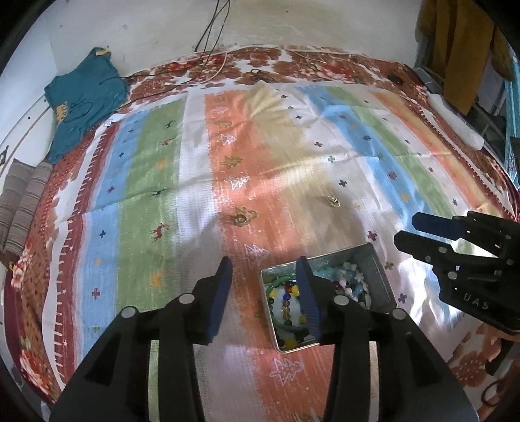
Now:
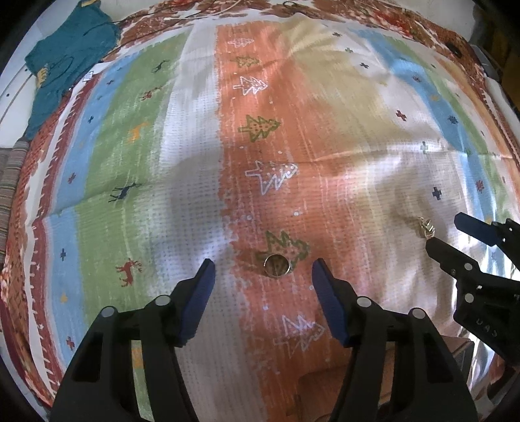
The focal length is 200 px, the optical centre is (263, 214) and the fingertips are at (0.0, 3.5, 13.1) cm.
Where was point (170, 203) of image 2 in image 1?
[187, 194]
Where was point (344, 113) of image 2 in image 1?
[277, 149]
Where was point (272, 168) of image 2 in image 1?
[237, 178]
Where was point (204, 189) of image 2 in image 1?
[204, 187]
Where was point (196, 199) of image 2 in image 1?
[200, 192]
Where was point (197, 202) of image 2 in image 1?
[201, 193]
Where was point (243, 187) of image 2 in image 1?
[223, 186]
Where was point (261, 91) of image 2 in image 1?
[232, 142]
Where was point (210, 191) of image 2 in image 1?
[207, 188]
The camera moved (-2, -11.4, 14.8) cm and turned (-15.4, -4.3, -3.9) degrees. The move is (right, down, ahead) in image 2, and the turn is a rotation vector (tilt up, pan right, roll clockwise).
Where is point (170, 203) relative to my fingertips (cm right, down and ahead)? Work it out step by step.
Same point in image 1: (187, 194)
Lens distortion: small
Corrected for the turn = (187, 194) rotated by (15.4, 4.3, 3.9) degrees = (203, 133)
Disparity in y = 133 - 203 = -70 px
Pixels from centre = 133 - 214 = -81 px
Depth = (focal length * move down - pixels from centre * move ahead) / disparity = (200 * (-11.4) - (-81) * 14.8) / (-70) = (-2280 - (-1198.8)) / (-70) = -1081.2 / (-70) = 15.4 cm
Right of the camera ~ -7.8 cm
Down from the camera ~ -0.9 cm
From the fingertips = (right, down, depth) - fingertips = (-7.8, -0.9, 15.4) - (0.0, 3.5, 13.1) = (-7.8, -4.4, 2.3) cm
If I closed now, would that point be between the fingertips? no
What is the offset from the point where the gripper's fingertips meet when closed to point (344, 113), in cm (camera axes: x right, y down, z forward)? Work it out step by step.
Same point in image 1: (277, 149)
Lens distortion: too large to triangulate
Depth by eye ~ 19.2 cm
Right of the camera ~ 9.1 cm
Down from the camera ~ -11.4 cm
From the fingertips = (right, down, depth) - fingertips = (9.1, -11.4, 19.2) - (0.0, 3.5, 13.1) = (9.1, -14.9, 6.1) cm
If I closed now, would that point be between the fingertips? no
